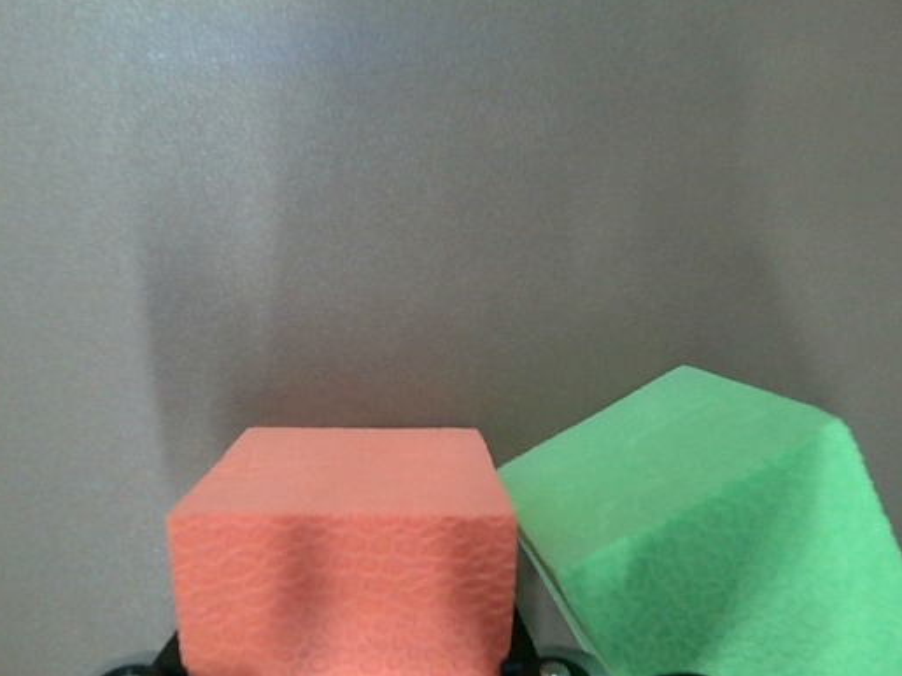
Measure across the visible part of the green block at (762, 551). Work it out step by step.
Physical span ≈ 5.8 cm
Opposite edges: (588, 637), (874, 496)
Span in the image = √((874 - 588)² + (637 - 496)²) = 319 px
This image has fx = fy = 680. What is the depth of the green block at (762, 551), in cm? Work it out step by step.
Distance from the camera = focal length × physical span / span in the image = 680 × 5.8 / 319 = 12.4 cm
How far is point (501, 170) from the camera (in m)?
0.17
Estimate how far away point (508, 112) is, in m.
0.16
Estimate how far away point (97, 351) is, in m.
0.17
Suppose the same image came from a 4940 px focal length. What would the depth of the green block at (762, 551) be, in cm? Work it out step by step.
Distance from the camera = focal length × physical span / span in the image = 4940 × 5.8 / 319 = 89.8 cm
